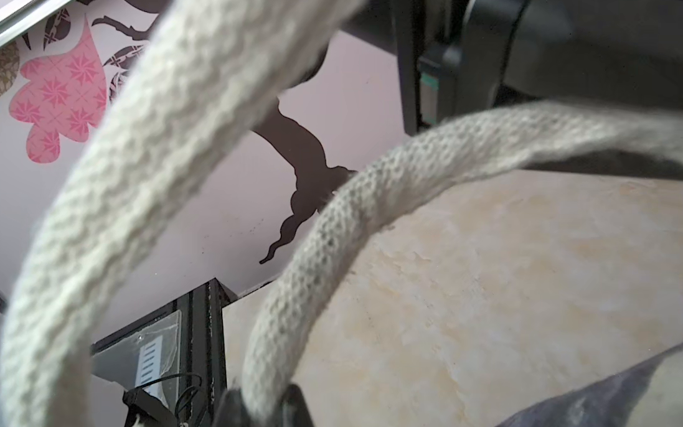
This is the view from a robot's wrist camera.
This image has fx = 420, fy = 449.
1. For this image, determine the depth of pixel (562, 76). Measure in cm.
8.3 centimetres.
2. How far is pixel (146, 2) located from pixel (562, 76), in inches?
19.4 inches.
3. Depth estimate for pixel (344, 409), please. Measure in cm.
43.5 centimetres.
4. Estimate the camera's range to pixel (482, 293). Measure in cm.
47.8 centimetres.
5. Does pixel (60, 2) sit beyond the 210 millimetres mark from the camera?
Yes.
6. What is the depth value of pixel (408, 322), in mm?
480 millimetres.
